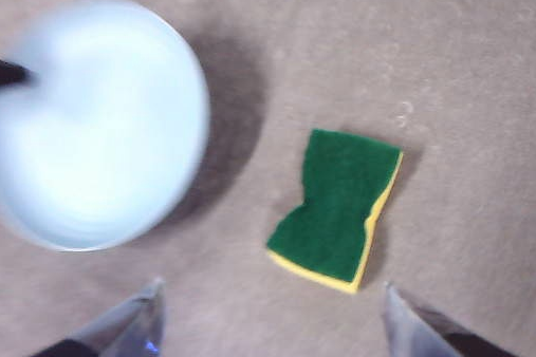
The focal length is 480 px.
the cloth camera depth - 12.6 inches
the plate breadth - 6.7 inches
the plate at (89, 126) distance from the cloth at (336, 208) - 9.4 inches
sensor-to-plate distance - 16.5 inches
